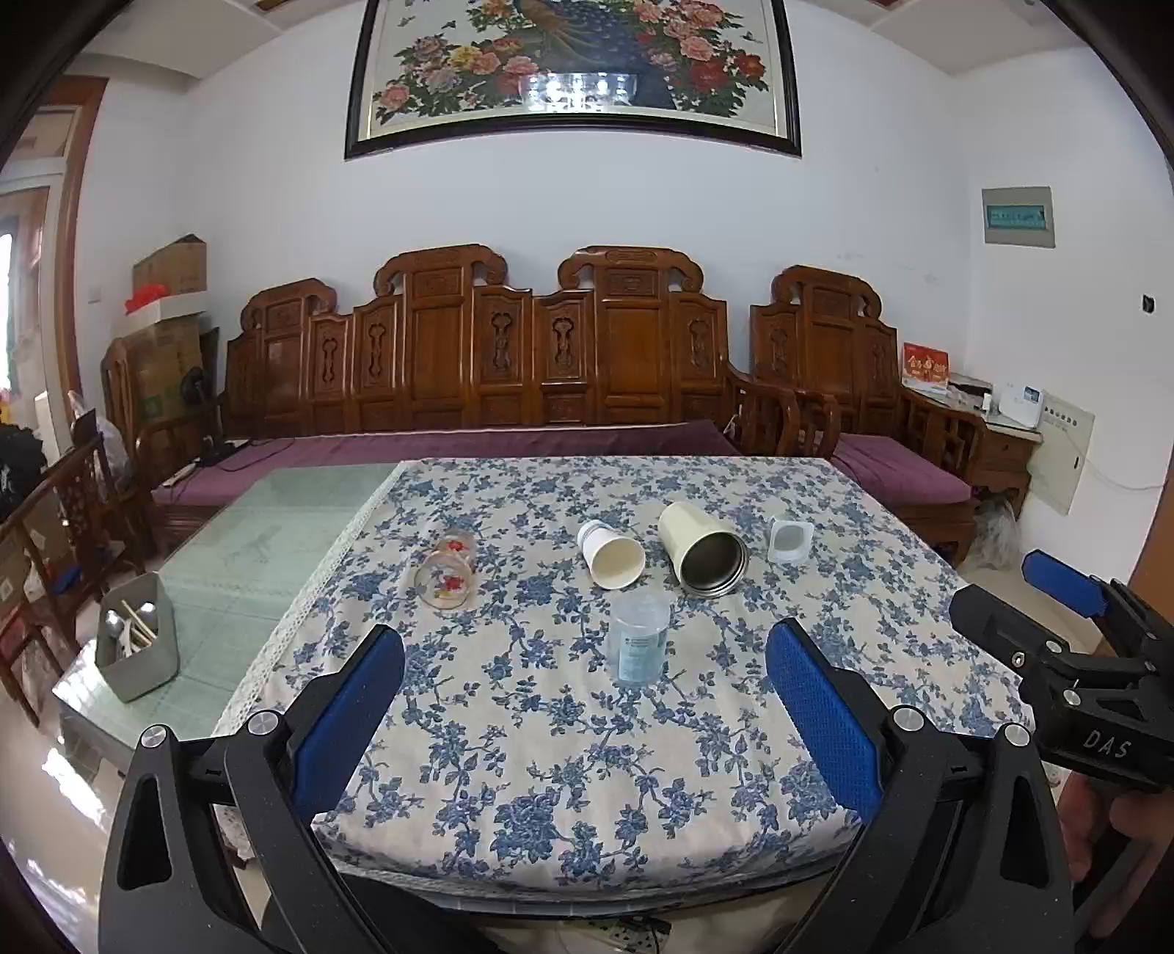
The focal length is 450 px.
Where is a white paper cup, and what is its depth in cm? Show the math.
Location: (613, 558)
Edges: (586, 562), (637, 541)
Span in the image = sqrt((637 - 586)^2 + (562 - 541)^2) = 55 px
Actual span ≈ 6.7 cm
Distance = focal length * actual span / span in the image = 450 * 6.7 / 55 = 54.8 cm
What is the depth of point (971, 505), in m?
1.075
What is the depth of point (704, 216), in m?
1.406
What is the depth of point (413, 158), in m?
1.277
